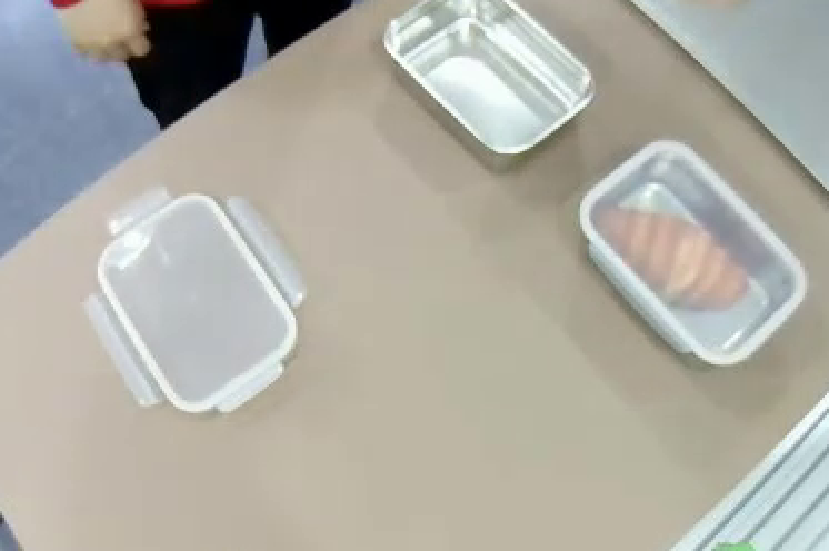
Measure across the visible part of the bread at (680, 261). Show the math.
Physical size ≈ 13.4 cm
Edge pixels: (620, 206), (728, 305)
Apparent size = √((728 - 620)² + (305 - 206)²) = 147 px
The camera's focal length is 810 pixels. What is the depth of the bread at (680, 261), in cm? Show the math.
Distance = focal length × physical size / apparent size = 810 × 13.4 / 147 = 73.8 cm
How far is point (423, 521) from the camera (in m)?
0.647
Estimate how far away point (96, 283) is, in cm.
68.2
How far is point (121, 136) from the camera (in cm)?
165.7
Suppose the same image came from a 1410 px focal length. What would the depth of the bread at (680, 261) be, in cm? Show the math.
Distance = focal length × physical size / apparent size = 1410 × 13.4 / 147 = 128.5 cm
